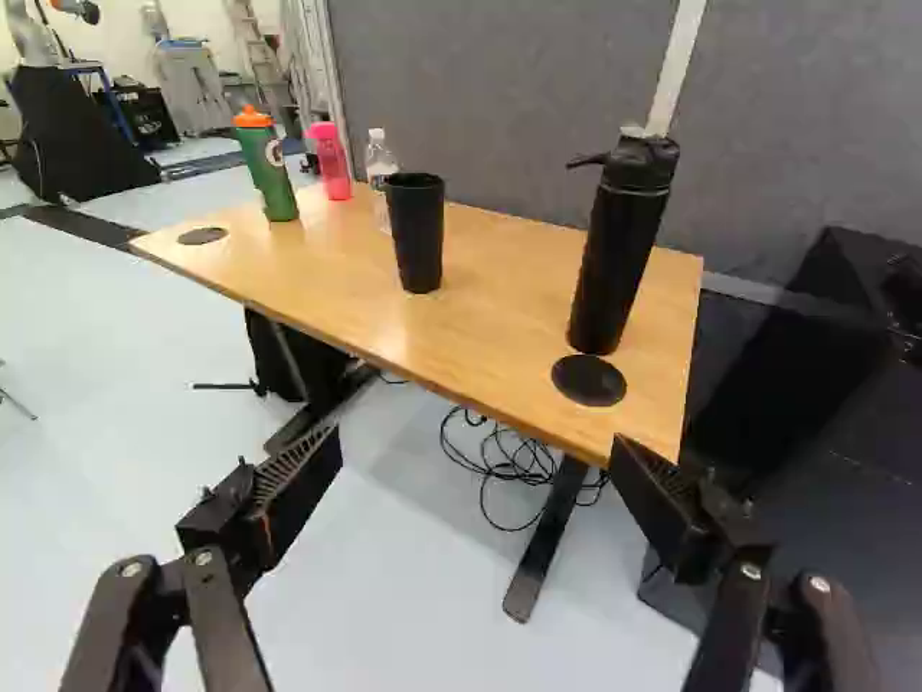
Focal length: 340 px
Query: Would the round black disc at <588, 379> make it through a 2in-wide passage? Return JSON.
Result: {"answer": false}
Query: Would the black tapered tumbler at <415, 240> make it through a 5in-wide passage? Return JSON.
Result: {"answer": true}
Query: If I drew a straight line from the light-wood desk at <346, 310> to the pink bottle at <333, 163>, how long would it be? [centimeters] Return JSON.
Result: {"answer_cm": 55.3}
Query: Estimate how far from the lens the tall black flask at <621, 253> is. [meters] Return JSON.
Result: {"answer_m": 0.380}
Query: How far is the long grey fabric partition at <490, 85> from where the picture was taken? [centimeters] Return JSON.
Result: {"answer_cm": 76.0}
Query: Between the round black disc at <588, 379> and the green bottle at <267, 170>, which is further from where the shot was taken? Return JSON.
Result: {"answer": "green bottle"}
